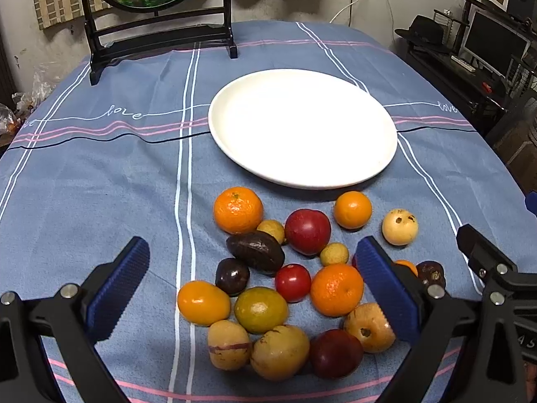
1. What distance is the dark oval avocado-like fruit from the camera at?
roughly 189 millimetres
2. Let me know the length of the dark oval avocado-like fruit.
roughly 46 millimetres
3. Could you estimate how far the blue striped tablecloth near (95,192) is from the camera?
roughly 267 millimetres
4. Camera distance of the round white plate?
roughly 271 millimetres
